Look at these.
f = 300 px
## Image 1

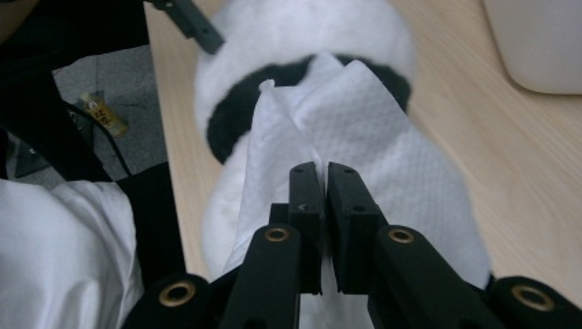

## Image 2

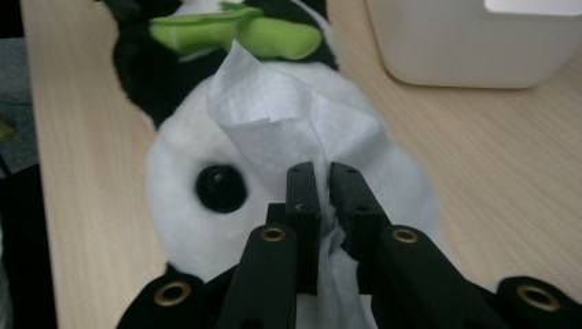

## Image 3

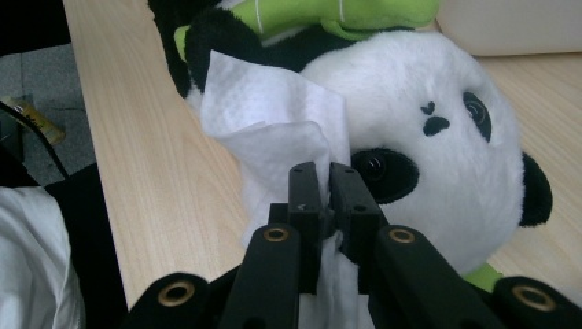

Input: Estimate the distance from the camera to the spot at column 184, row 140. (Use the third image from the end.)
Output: approximately 284mm
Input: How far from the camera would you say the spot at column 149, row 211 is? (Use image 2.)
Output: approximately 214mm
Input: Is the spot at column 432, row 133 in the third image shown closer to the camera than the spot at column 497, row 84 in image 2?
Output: yes
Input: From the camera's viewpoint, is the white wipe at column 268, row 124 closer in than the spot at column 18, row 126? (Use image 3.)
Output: yes
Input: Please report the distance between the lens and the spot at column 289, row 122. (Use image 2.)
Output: approximately 118mm
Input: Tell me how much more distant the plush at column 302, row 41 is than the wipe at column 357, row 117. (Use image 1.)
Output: approximately 41mm
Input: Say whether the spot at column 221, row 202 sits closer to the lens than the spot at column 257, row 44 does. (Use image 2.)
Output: yes
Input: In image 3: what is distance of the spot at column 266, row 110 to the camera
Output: approximately 109mm
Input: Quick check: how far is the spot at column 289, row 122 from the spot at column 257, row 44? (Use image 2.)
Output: approximately 67mm
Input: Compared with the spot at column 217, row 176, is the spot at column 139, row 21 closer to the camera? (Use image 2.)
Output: no
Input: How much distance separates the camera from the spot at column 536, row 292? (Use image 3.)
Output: approximately 54mm
